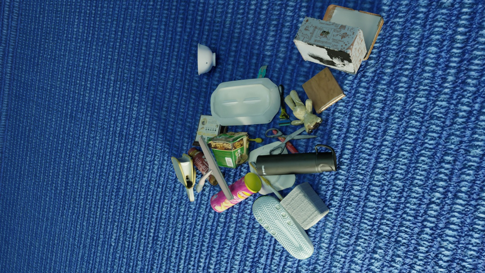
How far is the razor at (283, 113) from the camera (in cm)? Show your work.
Edges: (281, 84), (281, 126)
Actual size parallel to the image plane ≈ 13.9 cm
Apparent size = 126 - 84 = 42 px
Focal length ≈ 350 px
Depth = focal length · actual size / apparent size = 350 · 13.9 / 42 = 115.8 cm
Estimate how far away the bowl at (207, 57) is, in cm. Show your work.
Edges: (199, 43), (199, 75)
Actual size parallel to the image plane ≈ 11.9 cm
Apparent size = 75 - 43 = 32 px
Depth = focal length · actual size / apparent size = 350 · 11.9 / 32 = 130.2 cm
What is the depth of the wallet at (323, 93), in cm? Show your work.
Edges: (313, 76), (332, 104)
Actual size parallel to the image plane ≈ 10.5 cm
Apparent size = √((332 - 313)² + (104 - 76)²) = 34 px
Depth = focal length · actual size / apparent size = 350 · 10.5 / 34 = 108.1 cm
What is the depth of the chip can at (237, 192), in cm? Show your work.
Edges: (212, 208), (259, 178)
Actual size parallel to the image plane ≈ 19.6 cm
Apparent size = √((259 - 212)² + (208 - 178)²) = 56 px
Depth = focal length · actual size / apparent size = 350 · 19.6 / 56 = 122.5 cm
